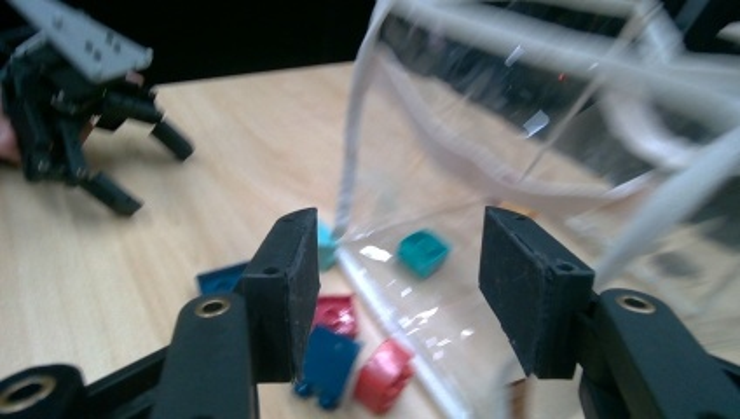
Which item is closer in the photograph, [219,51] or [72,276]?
[72,276]

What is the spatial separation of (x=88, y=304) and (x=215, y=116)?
0.906ft

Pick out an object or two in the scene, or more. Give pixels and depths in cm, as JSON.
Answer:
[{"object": "bricks", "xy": [337, 315], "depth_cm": 26.4}]

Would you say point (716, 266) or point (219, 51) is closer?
point (716, 266)

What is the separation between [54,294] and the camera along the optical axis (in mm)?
253

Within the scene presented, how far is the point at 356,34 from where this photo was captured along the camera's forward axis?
4.858ft

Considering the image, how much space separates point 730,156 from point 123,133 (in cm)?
47.7

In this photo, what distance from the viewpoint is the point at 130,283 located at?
268mm

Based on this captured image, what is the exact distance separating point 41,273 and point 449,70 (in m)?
0.302

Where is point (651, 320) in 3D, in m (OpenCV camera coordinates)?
(0.045, 0.018, 0.060)

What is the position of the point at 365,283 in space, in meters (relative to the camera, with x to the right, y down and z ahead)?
(-0.003, 0.057, 0.293)

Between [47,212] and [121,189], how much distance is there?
69mm

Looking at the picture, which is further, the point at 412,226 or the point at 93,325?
the point at 412,226

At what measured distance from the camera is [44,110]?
0.280m

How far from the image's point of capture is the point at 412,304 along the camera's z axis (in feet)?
0.958

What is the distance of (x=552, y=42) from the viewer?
6.35 inches

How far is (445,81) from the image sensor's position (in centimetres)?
19.8

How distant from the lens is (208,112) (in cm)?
46.7
